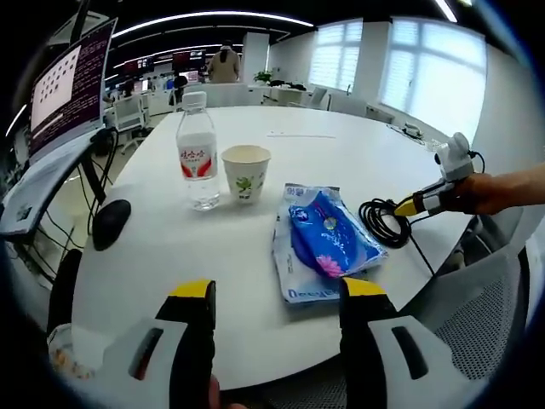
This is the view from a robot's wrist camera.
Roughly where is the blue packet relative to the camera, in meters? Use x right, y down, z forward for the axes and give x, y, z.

[0.063, 0.048, 0.209]

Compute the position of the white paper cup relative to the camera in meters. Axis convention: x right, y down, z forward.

[-0.037, -0.045, 0.243]

